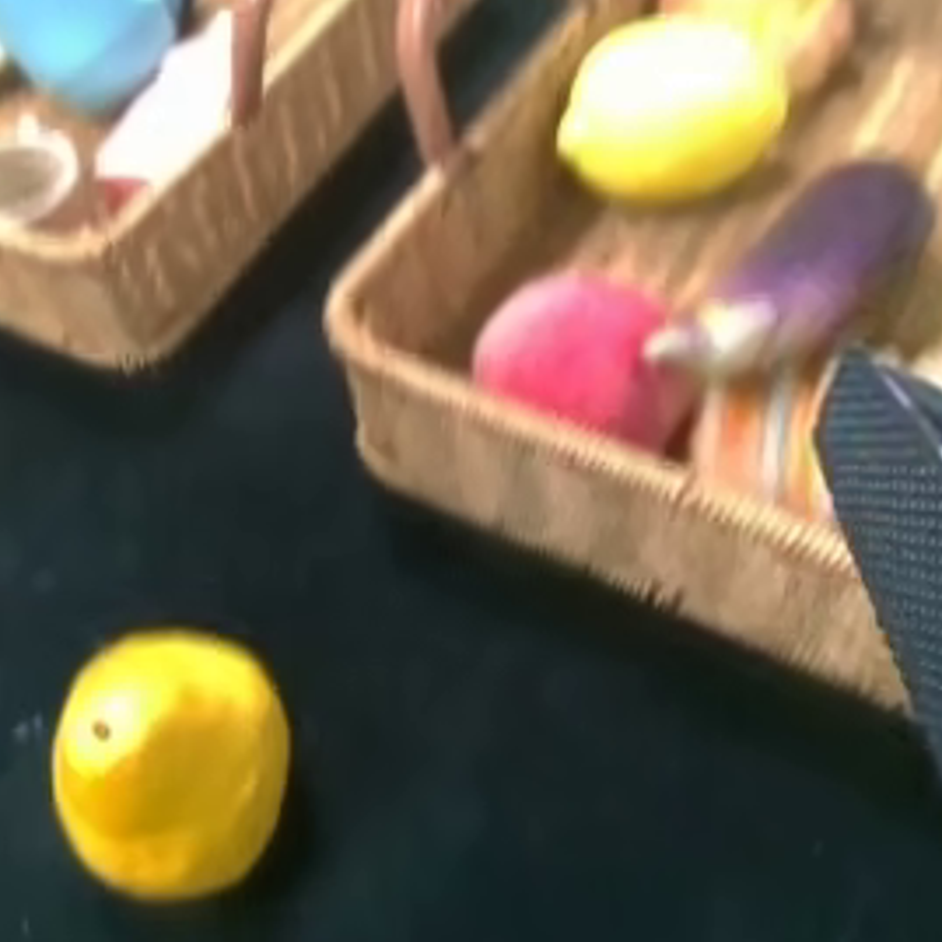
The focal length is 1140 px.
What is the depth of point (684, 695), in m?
0.344
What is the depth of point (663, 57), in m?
0.424
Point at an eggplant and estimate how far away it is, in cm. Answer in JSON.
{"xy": [838, 250], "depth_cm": 34.8}
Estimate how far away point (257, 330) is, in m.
0.473
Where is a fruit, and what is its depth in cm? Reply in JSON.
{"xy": [169, 768], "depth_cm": 29.7}
